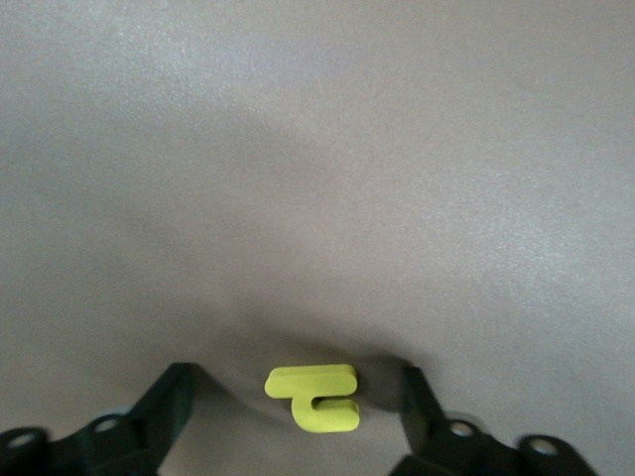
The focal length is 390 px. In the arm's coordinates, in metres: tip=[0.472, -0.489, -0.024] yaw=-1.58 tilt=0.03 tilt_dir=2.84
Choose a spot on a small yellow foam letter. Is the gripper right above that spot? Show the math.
Small yellow foam letter: at (312, 386)
Where the gripper would land: (296, 387)
Error right in the picture ≈ 0.008 m
Error up in the picture ≈ 0.013 m
Picture right, in the arm's axes = (cos(yaw), sin(yaw)) = (cos(-1.58), sin(-1.58)) = (-0.009, -1.000)
Picture up, in the arm's axes = (-sin(yaw), cos(yaw)) = (1.000, -0.009)
Move = error right × picture right + error up × picture up = 0.008 × (-0.009, -1.000) + 0.013 × (1.000, -0.009) = (0.013, -0.008) m
Target = tip + move = (0.472, -0.489) + (0.013, -0.008) = (0.485, -0.497) m
Length of the move = √(0.013² + (-0.008)²) = 0.015 m
Lined up (within 0.02 m)? 0.015 < 0.02, so yes
